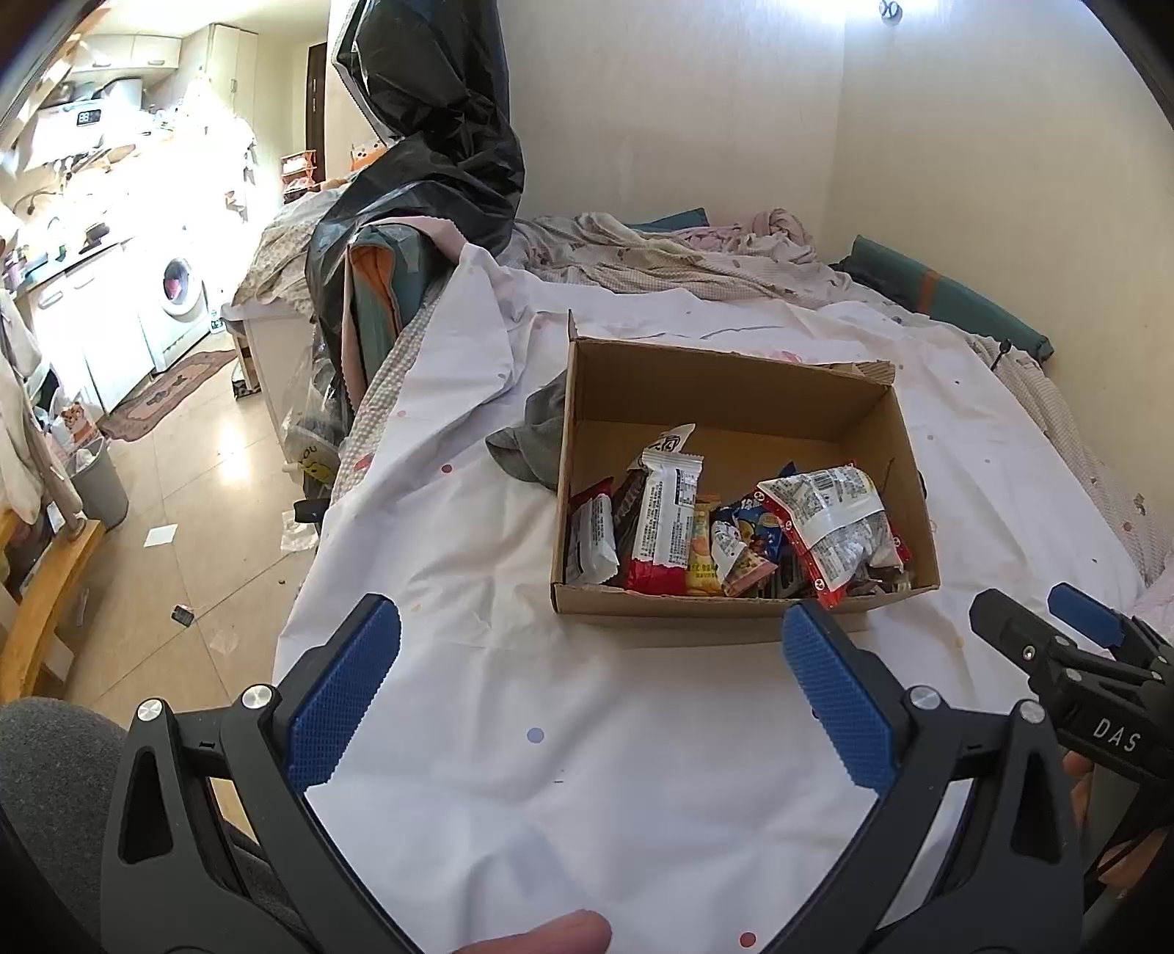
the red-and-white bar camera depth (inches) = 11.2
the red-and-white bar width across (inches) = 1.5
